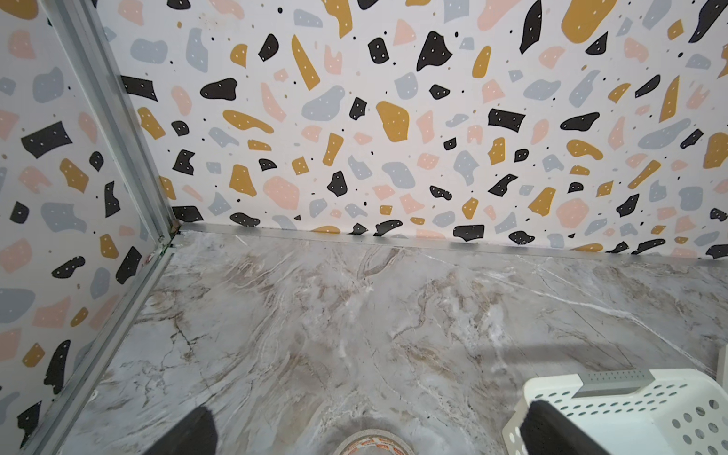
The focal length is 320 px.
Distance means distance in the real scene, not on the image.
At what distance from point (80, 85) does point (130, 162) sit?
0.098m

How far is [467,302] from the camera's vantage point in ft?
1.504

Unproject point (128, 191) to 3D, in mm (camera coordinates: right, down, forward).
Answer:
(-347, -48, 476)

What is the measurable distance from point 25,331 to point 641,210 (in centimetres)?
87.3

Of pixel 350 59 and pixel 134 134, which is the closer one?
pixel 350 59

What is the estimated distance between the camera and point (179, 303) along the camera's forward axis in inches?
16.47

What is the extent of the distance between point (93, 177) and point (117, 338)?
0.194 meters

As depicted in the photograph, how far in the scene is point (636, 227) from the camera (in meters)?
0.566

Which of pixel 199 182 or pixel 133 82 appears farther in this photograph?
pixel 199 182

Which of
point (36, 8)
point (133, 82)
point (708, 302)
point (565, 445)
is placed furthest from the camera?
point (708, 302)

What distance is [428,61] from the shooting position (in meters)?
0.410

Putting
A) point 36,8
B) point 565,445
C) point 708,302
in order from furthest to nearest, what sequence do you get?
point 708,302
point 36,8
point 565,445

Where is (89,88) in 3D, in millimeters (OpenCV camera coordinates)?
(-327, -155, 392)

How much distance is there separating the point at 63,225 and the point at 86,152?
3.48 inches

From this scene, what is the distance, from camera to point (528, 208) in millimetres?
544

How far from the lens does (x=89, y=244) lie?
1.347 ft

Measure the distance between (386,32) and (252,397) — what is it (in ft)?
1.385

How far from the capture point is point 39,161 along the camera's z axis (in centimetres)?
34.5

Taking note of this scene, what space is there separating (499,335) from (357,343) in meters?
0.194

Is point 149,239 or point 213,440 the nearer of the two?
point 213,440

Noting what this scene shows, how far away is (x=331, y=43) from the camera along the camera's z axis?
396mm

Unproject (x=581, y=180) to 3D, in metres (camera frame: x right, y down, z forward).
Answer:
(0.353, -0.070, 0.511)

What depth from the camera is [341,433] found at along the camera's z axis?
12.60 inches
